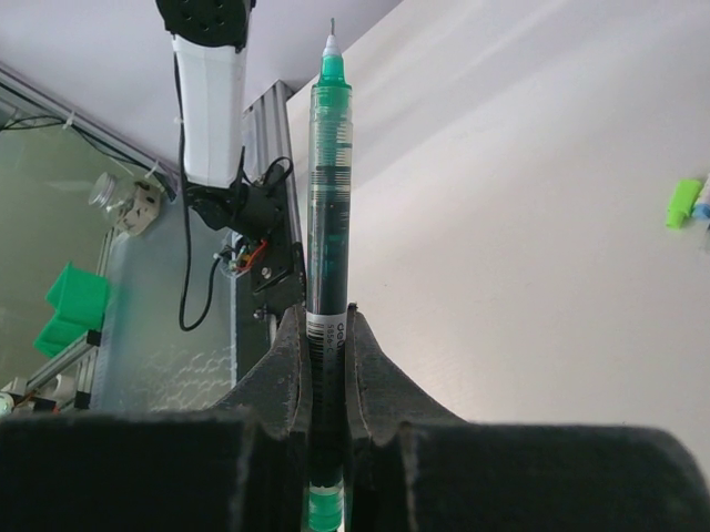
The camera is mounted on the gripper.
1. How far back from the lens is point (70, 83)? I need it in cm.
76.7
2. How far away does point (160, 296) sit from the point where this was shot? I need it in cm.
78.9
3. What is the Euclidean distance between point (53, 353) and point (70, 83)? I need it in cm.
52.4
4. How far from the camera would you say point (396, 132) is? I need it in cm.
57.6
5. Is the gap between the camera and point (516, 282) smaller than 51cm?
yes
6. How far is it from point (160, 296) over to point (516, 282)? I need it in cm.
60.3
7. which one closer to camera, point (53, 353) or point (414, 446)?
point (414, 446)
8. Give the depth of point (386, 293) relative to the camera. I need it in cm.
48.5
